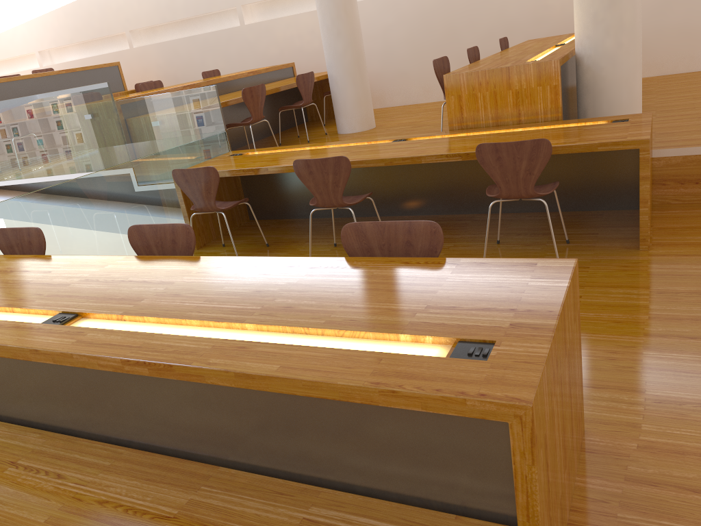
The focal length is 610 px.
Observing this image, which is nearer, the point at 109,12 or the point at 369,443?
the point at 369,443

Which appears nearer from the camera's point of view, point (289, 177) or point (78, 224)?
point (78, 224)

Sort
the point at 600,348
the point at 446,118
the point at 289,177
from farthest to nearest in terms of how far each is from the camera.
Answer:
1. the point at 446,118
2. the point at 289,177
3. the point at 600,348

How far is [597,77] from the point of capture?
13.6ft

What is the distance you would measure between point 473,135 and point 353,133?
2754mm

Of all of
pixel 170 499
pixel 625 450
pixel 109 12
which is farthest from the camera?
pixel 109 12

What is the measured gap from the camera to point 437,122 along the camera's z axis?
20.6 feet

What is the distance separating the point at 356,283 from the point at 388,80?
6.74m

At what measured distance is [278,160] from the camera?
4.28 metres

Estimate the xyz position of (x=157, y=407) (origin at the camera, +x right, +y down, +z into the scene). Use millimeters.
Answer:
(-540, 405, 1700)

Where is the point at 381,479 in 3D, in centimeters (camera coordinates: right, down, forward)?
(7, 51, 143)

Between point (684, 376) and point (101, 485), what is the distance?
1.96 meters

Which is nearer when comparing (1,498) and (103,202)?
(1,498)

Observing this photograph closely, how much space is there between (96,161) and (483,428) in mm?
5353

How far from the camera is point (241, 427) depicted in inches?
62.0

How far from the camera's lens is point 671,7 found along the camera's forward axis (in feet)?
21.3

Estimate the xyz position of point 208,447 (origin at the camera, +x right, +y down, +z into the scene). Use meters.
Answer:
(-0.39, 0.51, 1.67)

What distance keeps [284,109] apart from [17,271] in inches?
170

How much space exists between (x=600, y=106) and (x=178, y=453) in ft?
12.1

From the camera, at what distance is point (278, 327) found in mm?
1697

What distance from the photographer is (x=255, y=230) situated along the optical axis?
4.94 m

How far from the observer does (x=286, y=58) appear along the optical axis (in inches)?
340

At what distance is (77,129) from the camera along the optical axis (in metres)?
5.64
